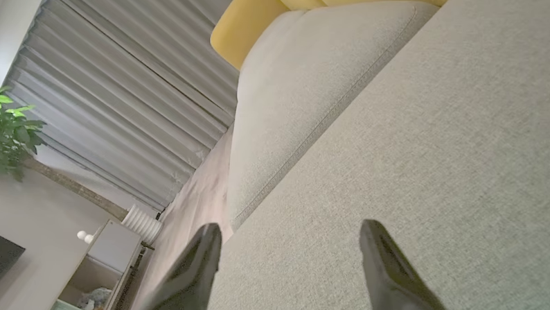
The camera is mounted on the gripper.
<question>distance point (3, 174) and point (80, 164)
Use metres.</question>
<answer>0.86 m</answer>
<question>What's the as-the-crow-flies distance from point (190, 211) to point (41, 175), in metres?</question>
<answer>1.78 m</answer>
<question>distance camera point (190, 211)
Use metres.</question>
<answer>2.84 m</answer>
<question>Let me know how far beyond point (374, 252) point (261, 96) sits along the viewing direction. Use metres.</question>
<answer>0.98 m</answer>
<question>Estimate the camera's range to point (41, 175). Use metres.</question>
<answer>3.47 m</answer>
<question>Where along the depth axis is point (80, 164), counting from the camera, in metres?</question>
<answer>3.98 m</answer>
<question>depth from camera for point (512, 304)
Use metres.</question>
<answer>0.14 m</answer>
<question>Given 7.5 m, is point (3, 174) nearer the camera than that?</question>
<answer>yes</answer>
